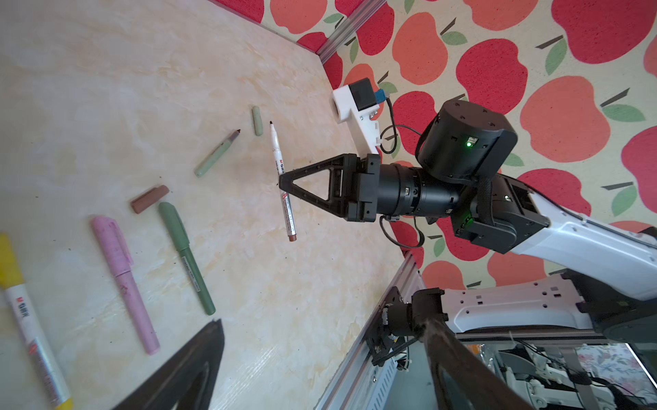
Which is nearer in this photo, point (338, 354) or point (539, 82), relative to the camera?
point (338, 354)

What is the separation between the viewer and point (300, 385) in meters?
0.336

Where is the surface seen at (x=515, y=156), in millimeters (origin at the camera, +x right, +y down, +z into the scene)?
(507, -108, 605)

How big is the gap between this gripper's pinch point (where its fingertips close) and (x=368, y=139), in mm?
203

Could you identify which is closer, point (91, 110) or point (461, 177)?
point (461, 177)

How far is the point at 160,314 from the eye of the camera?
0.245 metres

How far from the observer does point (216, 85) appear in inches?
16.06

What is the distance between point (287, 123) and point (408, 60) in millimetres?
450

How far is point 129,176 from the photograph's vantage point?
0.266m

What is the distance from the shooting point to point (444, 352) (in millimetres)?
80

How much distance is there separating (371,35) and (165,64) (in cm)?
64.0

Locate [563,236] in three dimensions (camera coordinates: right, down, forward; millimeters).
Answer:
(269, 38, 258)

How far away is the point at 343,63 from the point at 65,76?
74.0cm

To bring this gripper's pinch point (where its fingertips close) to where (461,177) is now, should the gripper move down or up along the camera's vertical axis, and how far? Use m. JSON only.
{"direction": "up", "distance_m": 0.073}

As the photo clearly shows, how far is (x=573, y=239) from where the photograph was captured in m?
0.260

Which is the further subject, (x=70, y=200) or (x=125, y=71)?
(x=125, y=71)

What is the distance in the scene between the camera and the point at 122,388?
208 mm

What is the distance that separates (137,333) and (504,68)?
85.6 cm

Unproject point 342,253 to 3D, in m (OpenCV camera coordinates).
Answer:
(0.041, 0.111, 0.514)

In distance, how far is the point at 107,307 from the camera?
218mm

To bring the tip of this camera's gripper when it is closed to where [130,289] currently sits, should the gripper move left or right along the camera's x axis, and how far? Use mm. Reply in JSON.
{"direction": "left", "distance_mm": 189}

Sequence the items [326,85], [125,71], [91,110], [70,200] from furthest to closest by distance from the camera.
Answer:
[326,85] > [125,71] > [91,110] > [70,200]

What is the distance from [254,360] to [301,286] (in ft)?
0.412

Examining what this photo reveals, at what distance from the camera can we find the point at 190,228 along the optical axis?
296 mm

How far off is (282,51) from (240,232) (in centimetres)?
50.0

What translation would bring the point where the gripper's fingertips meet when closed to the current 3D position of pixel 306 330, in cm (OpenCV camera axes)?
(-2.8, 14.8, 28.2)

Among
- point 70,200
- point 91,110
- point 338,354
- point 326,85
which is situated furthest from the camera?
point 326,85
